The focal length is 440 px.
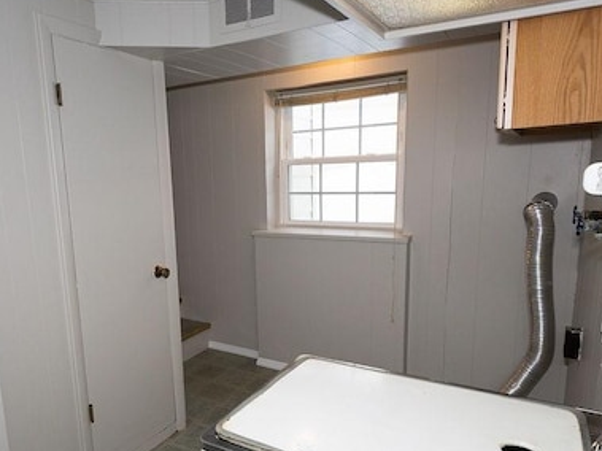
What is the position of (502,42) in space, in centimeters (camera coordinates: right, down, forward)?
(69, -64, 175)

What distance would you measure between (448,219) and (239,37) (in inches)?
63.4

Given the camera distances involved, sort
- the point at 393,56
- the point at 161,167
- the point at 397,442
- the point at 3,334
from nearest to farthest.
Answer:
the point at 397,442
the point at 3,334
the point at 161,167
the point at 393,56

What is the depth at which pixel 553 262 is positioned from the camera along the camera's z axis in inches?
100

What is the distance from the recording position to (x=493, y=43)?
8.73 ft

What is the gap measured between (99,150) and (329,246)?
65.0 inches

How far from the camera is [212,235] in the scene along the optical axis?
11.9ft

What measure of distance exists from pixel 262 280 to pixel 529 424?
2482 millimetres

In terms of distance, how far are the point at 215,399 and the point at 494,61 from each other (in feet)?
8.68

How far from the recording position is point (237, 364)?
346cm

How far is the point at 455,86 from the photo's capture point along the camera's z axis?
277cm

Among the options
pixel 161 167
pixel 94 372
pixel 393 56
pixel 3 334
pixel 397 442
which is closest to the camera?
pixel 397 442

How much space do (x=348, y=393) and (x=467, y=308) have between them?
1924 mm

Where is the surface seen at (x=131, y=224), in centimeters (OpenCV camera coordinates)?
(-87, 0, 216)

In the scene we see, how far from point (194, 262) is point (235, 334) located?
0.71 m

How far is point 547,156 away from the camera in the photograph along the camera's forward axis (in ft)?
8.49

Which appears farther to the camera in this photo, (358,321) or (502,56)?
(358,321)

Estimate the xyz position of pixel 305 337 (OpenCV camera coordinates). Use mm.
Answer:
(19, 833, 3230)

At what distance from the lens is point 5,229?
1.58 m

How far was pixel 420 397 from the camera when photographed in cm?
108

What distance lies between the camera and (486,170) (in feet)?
8.95

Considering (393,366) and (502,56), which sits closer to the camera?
(502,56)

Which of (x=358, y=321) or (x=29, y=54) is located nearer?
(x=29, y=54)
